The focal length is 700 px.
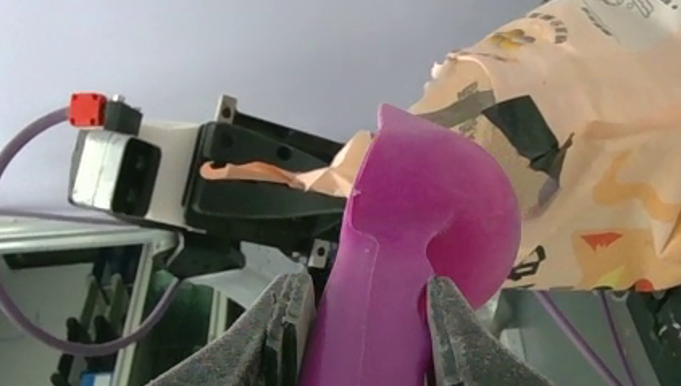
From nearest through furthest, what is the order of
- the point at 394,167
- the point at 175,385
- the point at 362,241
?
1. the point at 175,385
2. the point at 362,241
3. the point at 394,167

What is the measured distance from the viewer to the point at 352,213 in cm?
17.0

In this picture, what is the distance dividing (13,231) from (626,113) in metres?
0.866

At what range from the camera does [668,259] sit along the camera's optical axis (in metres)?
0.307

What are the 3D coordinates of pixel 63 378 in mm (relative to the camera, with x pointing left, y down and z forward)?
(1027, 694, 2686)

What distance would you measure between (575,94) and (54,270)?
323.0cm

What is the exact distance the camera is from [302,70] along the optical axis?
81.2cm

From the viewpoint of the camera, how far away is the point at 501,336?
39.39 inches

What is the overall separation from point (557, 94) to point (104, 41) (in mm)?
653

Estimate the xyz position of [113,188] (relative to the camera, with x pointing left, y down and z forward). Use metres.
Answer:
(0.117, -0.002, 0.374)

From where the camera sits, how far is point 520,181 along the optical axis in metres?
0.250

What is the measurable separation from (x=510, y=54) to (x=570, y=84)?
2.4 cm

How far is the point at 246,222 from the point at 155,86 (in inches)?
18.39

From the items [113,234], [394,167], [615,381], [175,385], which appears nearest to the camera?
[175,385]

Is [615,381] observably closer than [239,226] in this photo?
No

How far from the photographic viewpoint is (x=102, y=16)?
0.764m

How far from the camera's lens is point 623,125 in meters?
0.246

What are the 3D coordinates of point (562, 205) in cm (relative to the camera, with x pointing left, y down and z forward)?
(-9.5, 0.5, 29.2)

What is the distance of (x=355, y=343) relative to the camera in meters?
0.117

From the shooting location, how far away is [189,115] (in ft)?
2.779

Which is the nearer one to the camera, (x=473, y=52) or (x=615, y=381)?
(x=473, y=52)

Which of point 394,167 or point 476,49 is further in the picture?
point 476,49
